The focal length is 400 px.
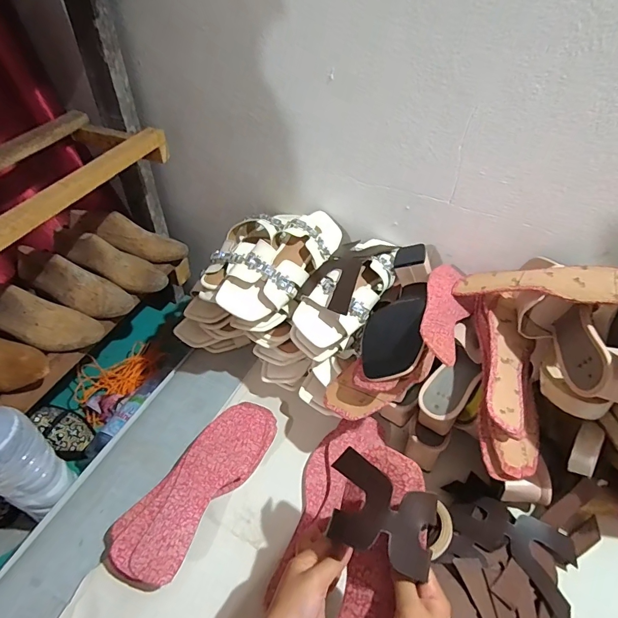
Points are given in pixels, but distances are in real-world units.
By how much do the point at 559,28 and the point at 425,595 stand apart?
1.926 ft

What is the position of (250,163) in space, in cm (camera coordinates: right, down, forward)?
(-11.0, -27.2, 75.2)

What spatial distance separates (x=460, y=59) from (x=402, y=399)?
1.504 feet

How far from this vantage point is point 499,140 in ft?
1.74

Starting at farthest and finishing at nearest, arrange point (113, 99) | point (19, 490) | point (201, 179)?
point (201, 179)
point (113, 99)
point (19, 490)

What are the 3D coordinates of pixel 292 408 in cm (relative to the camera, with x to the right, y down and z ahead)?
(-2.7, 16.5, 66.4)

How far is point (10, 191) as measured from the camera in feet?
2.37

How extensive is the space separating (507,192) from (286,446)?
495 mm

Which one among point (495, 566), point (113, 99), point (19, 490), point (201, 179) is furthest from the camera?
point (201, 179)

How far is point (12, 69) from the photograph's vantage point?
0.72m

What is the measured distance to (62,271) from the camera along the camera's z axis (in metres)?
0.70

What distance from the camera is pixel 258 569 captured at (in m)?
0.50

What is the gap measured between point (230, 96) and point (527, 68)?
44.5cm

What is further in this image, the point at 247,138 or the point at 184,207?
the point at 184,207

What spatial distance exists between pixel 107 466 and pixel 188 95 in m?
0.63

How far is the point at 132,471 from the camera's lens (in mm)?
579

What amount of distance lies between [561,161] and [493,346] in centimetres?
25.2

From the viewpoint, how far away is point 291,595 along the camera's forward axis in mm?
355

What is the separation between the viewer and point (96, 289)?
0.72 m

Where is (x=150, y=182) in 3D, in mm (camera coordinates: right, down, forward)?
(-319, -256, 809)

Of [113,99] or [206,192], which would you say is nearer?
[113,99]

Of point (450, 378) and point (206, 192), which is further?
point (206, 192)

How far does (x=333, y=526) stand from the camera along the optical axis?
1.277 feet
